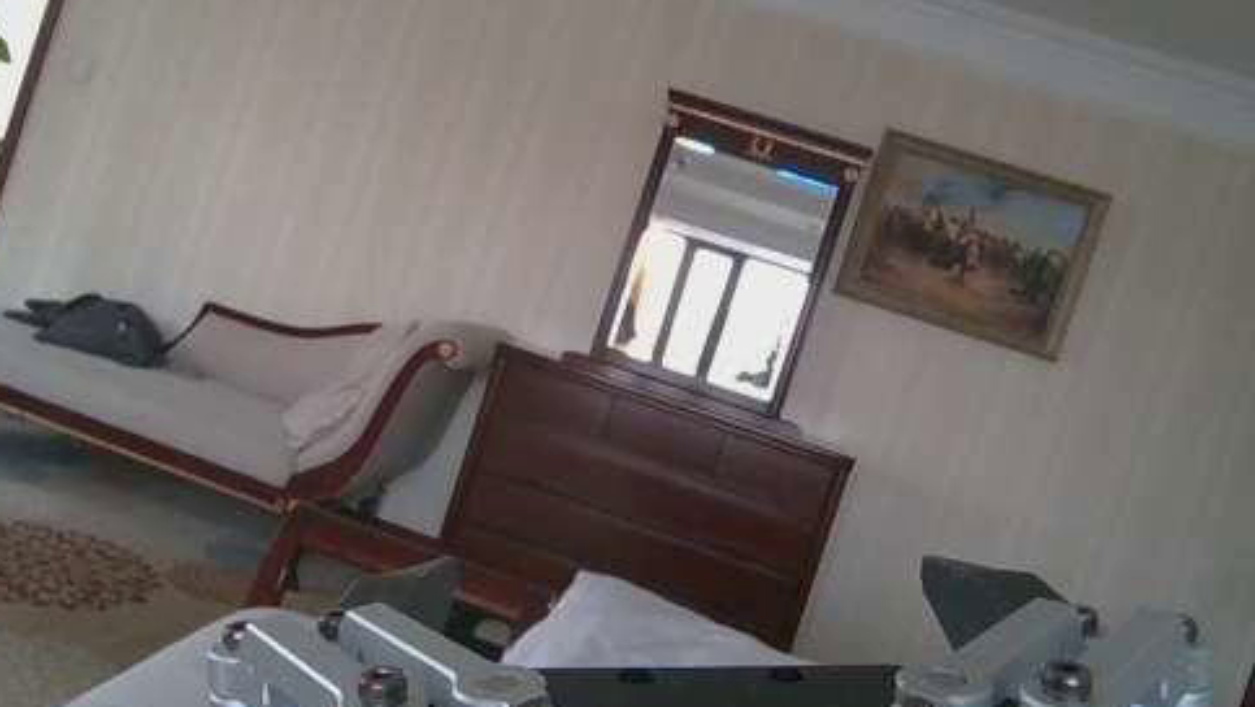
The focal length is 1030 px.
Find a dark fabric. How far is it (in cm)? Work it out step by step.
Pixel: (92, 323)
Edges: (27, 306), (162, 343)
Apparent span = √((162 − 27)² + (343 − 306)²) = 140 px
True span ≈ 46.0 cm
Depth = focal length × true span / apparent span = 1030 × 46.0 / 140 = 338.4 cm
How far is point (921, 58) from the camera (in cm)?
342.1
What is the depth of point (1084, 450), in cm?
336.7
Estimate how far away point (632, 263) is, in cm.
345.4
